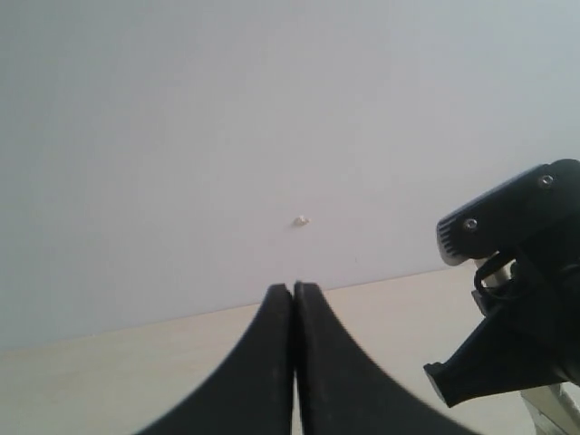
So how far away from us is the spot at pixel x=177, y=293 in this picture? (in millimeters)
I'd say 773 mm.
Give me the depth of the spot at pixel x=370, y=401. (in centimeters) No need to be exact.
7 cm from the camera.
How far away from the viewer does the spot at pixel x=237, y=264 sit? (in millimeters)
Its depth is about 776 mm.
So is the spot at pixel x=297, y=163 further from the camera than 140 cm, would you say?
No
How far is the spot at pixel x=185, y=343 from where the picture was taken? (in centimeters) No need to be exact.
Maybe 70 cm.
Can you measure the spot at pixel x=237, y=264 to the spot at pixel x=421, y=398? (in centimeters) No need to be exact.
I'd say 37 cm.
